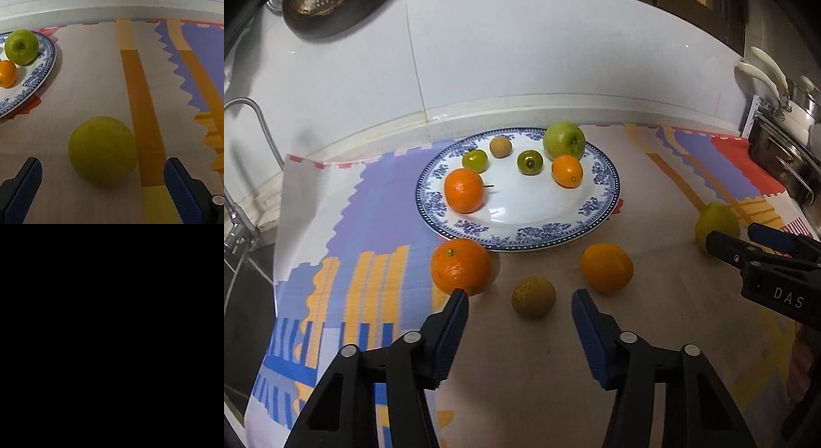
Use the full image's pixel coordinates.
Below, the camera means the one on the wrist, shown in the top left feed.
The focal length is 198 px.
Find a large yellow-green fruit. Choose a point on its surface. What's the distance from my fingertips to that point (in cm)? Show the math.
Where the fingertips would meet: at (104, 159), depth: about 12.9 cm
Large yellow-green fruit: at (102, 152), depth: about 12.1 cm
Forward = object depth - fingertip depth = 12.1 - 12.9 = -0.8 cm
Right of the fingertips: about -0.1 cm
Down from the fingertips: about -0.7 cm
Straight-line distance = sqrt(forward^2 + right^2 + down^2) = sqrt((-0.8)^2 + (-0.1)^2 + (-0.7)^2) = 1.1 cm
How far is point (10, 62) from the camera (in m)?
0.221
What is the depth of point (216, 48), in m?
0.273
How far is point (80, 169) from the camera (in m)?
0.131
